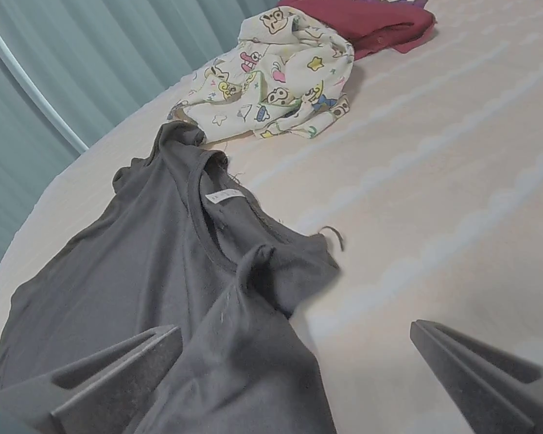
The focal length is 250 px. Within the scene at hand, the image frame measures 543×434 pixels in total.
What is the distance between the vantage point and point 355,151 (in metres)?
0.21

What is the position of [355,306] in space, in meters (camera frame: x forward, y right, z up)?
(0.135, 0.047, -0.051)

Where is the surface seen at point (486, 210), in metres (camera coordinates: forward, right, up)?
(0.127, 0.135, 0.002)

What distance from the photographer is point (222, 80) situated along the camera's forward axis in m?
0.35

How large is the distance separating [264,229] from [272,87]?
7.19 inches

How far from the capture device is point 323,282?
14.9 cm

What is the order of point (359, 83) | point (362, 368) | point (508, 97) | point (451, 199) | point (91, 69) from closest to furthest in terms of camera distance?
1. point (362, 368)
2. point (451, 199)
3. point (508, 97)
4. point (359, 83)
5. point (91, 69)

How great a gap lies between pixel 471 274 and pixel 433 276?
0.85 inches

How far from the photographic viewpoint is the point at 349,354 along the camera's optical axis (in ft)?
0.40

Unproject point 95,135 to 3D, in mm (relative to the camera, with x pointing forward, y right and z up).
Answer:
(1372, -1123, 500)

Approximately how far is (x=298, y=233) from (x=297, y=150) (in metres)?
0.10

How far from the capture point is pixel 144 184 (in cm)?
34.1

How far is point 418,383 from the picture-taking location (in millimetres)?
96

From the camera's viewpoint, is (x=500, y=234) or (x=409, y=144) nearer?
(x=500, y=234)

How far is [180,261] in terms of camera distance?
22.4 cm

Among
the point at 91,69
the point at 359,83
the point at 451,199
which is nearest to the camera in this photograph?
the point at 451,199

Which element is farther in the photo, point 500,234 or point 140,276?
point 140,276

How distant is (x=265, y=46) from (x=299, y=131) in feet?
0.59

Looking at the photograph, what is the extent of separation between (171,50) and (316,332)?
1.59m

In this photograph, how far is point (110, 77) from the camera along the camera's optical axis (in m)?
1.20

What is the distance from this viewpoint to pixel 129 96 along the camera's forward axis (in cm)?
130.2

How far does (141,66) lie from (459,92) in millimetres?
1566

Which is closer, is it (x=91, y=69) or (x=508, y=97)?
(x=508, y=97)
